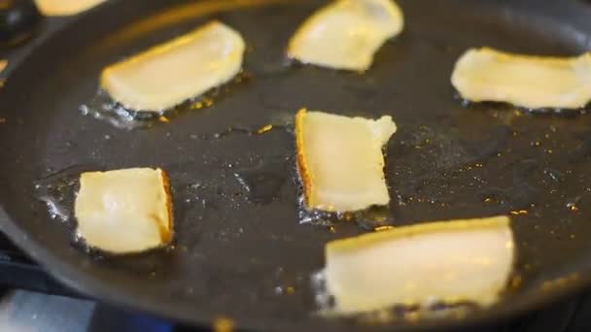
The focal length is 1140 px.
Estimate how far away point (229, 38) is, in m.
0.49
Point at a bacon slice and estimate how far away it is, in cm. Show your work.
Location: (421, 265)
Opposite edges: (326, 279), (512, 251)
Span in pixels = sqrt((512 - 326)**2 + (279 - 251)**2) = 188 px
True span ~ 6.2 cm
Depth = focal length * true span / span in pixels = 1140 * 6.2 / 188 = 37.6 cm
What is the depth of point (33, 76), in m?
0.47
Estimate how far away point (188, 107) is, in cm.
46.4
